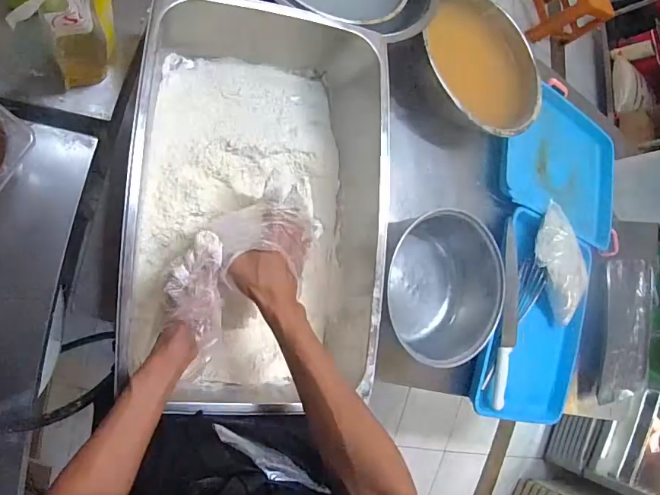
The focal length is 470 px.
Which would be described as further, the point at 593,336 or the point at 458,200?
the point at 593,336

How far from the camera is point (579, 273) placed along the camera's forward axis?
2.798 ft

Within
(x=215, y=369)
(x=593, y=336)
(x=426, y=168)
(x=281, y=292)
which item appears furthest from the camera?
(x=593, y=336)

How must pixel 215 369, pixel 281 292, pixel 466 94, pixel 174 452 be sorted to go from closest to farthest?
pixel 174 452, pixel 281 292, pixel 215 369, pixel 466 94

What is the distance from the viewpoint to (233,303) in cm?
60.5

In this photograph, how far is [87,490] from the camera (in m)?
0.342

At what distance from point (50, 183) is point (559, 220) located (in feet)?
3.025

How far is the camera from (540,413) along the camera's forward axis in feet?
3.071

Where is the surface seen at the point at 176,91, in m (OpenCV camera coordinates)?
(-0.214, -0.234, 0.635)

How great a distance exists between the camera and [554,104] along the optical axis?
37.72 inches

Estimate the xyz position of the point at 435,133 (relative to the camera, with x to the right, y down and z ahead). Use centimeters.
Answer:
(20.7, -21.6, 86.4)

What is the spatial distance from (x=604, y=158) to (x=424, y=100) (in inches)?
22.15

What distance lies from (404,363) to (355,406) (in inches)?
21.76

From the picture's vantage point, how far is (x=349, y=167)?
0.714 m

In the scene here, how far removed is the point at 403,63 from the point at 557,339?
687 millimetres

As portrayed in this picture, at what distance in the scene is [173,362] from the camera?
17.84 inches

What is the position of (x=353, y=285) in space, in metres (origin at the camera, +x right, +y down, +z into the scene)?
(0.034, 0.054, 0.671)

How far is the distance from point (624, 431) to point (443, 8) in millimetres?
2155

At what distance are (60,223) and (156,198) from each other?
0.134 meters

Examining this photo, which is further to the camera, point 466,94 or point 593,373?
point 593,373

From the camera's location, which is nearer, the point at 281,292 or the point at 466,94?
the point at 281,292

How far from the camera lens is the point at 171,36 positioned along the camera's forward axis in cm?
64.9

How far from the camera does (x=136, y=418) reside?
404mm
